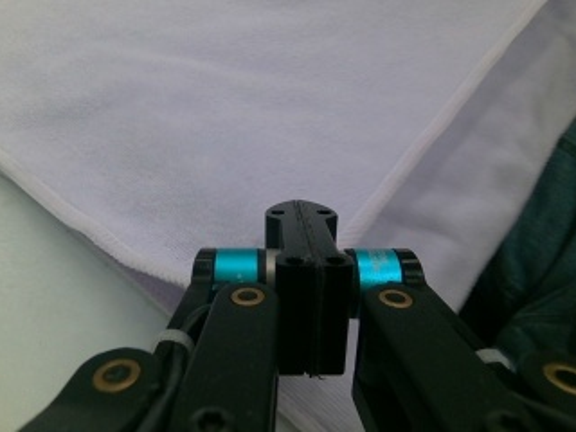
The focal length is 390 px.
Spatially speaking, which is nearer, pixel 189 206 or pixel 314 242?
pixel 314 242

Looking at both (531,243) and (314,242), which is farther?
(531,243)

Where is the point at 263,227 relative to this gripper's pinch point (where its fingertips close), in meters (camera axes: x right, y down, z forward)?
(-0.011, -0.003, 0.047)

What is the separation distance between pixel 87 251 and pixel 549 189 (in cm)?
34.6

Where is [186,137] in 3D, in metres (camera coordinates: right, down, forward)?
(-0.048, -0.037, 0.181)

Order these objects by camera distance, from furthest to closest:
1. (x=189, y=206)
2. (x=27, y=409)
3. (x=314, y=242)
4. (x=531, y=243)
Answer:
(x=531, y=243) → (x=189, y=206) → (x=27, y=409) → (x=314, y=242)

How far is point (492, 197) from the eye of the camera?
0.623 feet

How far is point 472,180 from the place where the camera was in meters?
0.192

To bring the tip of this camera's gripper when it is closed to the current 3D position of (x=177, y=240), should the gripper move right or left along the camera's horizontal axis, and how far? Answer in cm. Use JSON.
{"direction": "left", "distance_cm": 4.5}

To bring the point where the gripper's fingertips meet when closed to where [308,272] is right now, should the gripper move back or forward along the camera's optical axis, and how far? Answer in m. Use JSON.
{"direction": "back", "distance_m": 0.032}

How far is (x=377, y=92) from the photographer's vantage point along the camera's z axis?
21.0cm

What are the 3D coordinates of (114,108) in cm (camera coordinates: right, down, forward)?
(-8.6, -5.3, 18.6)

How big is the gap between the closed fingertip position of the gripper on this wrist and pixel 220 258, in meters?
0.031

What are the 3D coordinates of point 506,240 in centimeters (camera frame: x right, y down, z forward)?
(18.2, 2.0, 33.9)

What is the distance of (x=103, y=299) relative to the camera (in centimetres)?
13.7

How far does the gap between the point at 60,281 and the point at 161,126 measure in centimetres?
8.4

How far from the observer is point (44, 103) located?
0.185 meters

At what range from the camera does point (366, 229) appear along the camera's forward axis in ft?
0.542

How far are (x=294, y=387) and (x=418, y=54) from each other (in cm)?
19.7

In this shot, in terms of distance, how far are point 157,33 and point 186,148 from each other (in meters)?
0.087

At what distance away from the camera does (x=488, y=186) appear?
0.192m

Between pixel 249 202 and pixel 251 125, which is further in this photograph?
pixel 251 125

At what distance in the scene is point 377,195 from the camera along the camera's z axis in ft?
0.573

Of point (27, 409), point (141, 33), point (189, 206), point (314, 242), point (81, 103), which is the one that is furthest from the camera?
point (141, 33)

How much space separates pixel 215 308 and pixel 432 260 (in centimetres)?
12.4

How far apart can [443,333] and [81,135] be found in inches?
6.92

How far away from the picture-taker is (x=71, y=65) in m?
0.198
